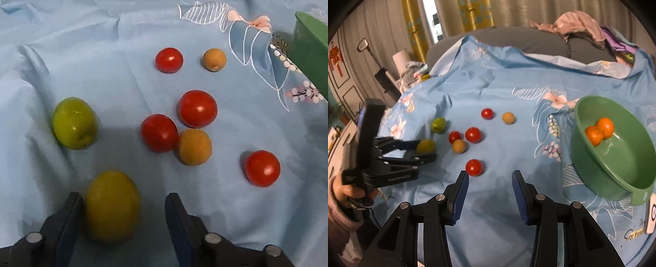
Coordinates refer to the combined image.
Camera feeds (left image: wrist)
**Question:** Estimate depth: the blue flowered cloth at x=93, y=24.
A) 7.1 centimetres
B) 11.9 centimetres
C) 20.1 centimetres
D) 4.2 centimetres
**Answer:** C

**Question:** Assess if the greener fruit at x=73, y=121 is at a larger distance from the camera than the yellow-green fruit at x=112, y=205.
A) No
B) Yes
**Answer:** B

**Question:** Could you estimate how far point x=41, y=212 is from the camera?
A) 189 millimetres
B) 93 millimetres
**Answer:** B

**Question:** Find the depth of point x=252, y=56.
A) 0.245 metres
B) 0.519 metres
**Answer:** A

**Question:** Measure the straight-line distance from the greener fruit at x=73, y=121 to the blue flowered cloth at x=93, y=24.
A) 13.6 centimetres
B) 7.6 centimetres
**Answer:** A

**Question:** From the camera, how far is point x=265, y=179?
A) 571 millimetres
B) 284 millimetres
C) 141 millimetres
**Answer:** C

